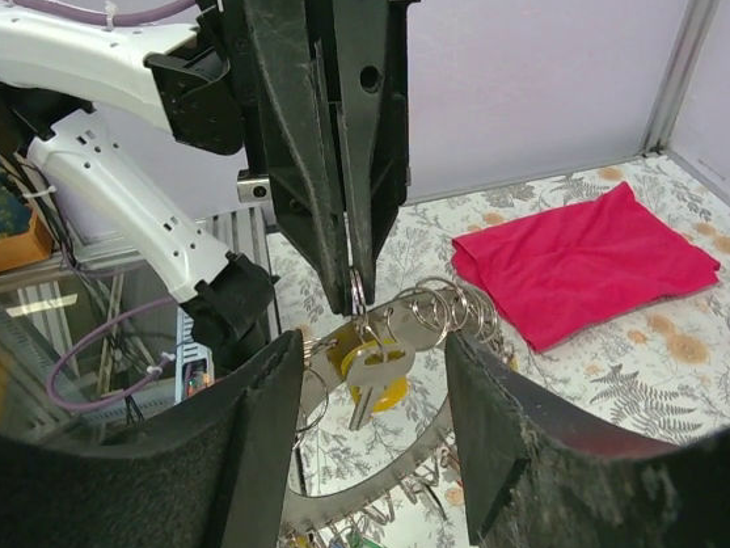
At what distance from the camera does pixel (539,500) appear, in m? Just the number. 0.065
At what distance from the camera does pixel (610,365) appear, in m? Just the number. 0.588
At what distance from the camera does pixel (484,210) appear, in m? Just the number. 0.806
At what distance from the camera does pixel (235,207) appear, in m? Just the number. 0.857
